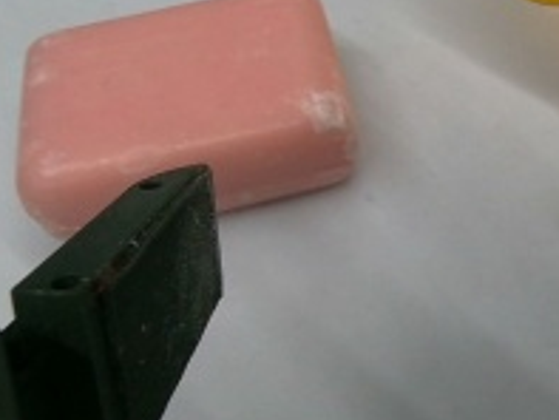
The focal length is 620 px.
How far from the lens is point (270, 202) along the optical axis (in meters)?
0.16

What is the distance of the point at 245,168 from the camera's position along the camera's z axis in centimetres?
14.5

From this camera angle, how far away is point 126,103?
5.90 inches

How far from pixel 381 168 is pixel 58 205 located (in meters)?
0.08

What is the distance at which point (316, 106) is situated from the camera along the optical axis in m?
0.14

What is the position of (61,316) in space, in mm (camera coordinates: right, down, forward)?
(-22, 11, 69)

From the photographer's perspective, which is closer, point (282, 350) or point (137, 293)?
point (137, 293)

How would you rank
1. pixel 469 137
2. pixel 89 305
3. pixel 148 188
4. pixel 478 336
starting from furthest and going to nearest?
pixel 469 137
pixel 478 336
pixel 148 188
pixel 89 305

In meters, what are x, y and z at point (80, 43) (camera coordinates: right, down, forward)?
(-0.048, -0.041, 0.162)

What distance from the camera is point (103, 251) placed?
0.08m

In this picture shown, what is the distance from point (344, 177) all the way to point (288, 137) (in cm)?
2.0

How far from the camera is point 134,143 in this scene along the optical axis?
0.14 m

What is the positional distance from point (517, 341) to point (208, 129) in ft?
0.28

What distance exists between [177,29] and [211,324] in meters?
0.07

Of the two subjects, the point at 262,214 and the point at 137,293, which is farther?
the point at 262,214

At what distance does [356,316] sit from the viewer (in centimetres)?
14.3

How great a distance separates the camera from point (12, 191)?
0.593 ft
